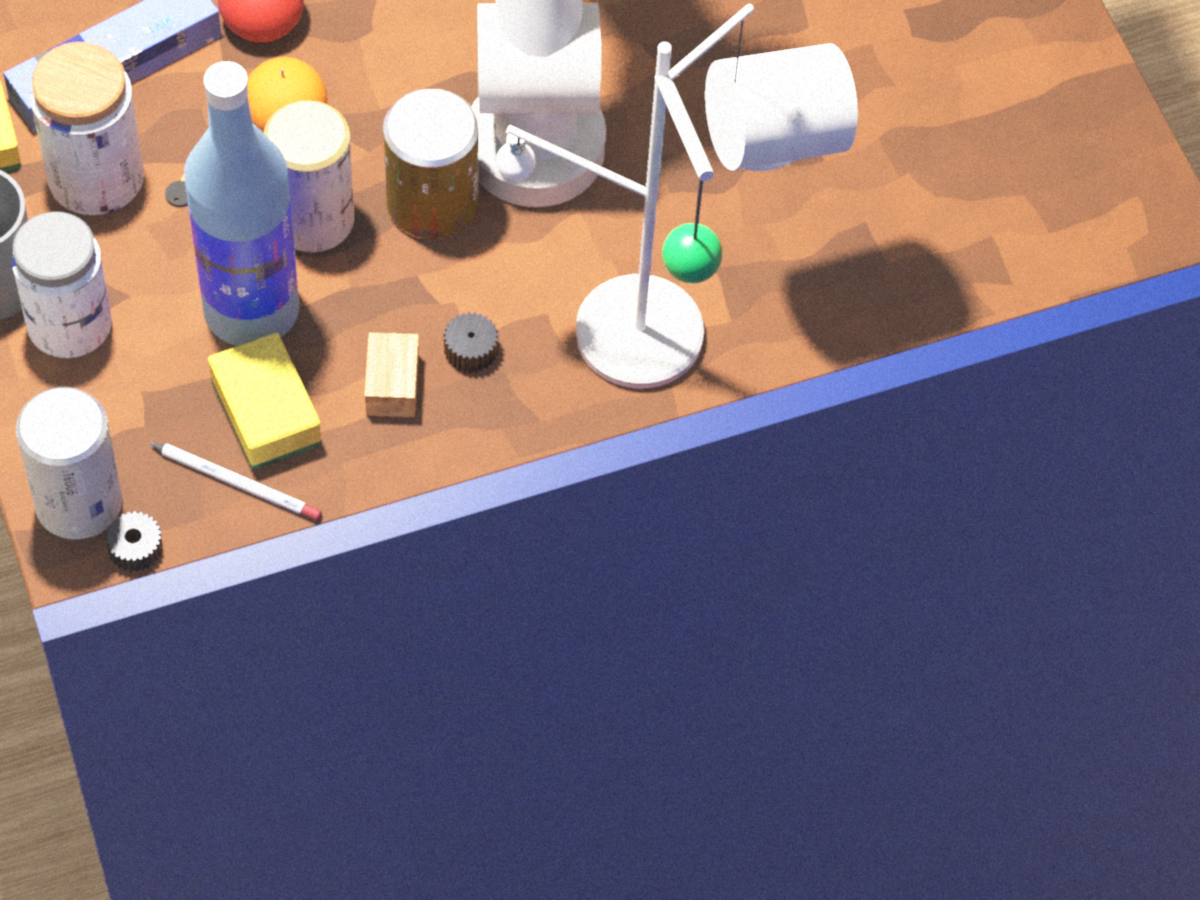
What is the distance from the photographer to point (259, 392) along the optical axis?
7.942ft

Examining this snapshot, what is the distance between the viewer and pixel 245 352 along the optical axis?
2438 millimetres

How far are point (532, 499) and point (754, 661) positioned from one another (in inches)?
13.76

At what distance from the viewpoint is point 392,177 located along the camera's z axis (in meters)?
2.484

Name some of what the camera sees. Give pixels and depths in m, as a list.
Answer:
- jar (87, 128): 2.433 m
- gear (471, 342): 2.465 m

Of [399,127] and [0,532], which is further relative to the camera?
[0,532]

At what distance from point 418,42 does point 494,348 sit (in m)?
0.316

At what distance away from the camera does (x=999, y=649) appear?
2.184m

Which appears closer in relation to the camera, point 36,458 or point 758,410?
point 758,410

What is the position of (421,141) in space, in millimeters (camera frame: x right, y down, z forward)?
(-138, -239, 2451)

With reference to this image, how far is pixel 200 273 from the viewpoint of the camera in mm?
2425

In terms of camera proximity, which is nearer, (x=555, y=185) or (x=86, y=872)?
(x=555, y=185)

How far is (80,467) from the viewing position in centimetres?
229.9

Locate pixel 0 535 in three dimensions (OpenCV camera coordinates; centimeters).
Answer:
(-64.5, 9.2, 340.6)

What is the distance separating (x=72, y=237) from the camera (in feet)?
7.834

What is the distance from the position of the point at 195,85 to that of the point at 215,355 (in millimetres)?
285

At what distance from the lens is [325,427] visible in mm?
2449

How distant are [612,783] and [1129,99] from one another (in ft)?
2.726
